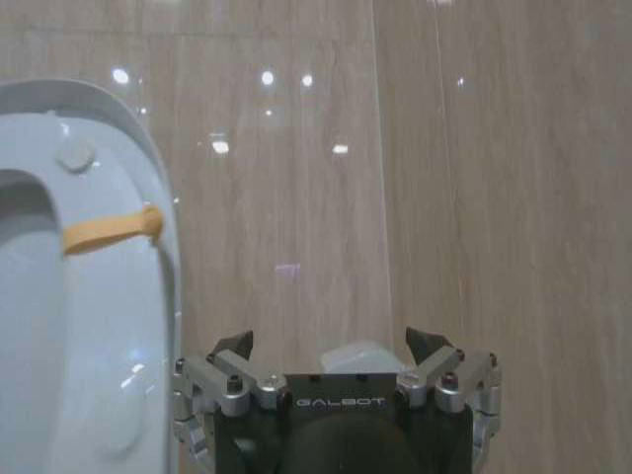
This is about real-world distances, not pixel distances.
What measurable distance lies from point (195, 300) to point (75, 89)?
22.0 cm

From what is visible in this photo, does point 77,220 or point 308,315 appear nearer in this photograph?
point 77,220

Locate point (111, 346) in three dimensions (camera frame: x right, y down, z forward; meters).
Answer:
(-0.154, 0.055, 0.235)

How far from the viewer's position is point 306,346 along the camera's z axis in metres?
0.423

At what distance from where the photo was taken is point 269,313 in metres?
0.426

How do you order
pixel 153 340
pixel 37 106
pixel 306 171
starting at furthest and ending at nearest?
pixel 306 171 > pixel 37 106 > pixel 153 340

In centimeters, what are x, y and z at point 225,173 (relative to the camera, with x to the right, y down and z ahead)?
(-13.6, -7.7, 45.9)

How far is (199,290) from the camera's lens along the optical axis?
0.424 metres

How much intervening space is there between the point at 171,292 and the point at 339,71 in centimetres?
36.9

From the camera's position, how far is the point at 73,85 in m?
0.340

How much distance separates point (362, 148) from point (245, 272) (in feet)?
0.723

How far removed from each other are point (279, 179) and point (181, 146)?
0.479ft

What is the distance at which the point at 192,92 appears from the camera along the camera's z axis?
0.478 metres

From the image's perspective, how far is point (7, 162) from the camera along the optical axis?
30.4 cm

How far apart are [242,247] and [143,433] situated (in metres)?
0.247

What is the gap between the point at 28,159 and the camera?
0.306 meters

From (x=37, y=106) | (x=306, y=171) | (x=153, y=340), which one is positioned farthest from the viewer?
(x=306, y=171)

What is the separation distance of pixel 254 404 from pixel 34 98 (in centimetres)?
39.0

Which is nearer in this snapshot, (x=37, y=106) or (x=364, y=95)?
(x=37, y=106)

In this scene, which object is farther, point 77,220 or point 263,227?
point 263,227

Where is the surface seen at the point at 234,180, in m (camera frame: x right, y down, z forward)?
(-0.123, -0.069, 0.458)

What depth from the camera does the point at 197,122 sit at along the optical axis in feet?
1.541

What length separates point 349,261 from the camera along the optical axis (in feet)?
1.479
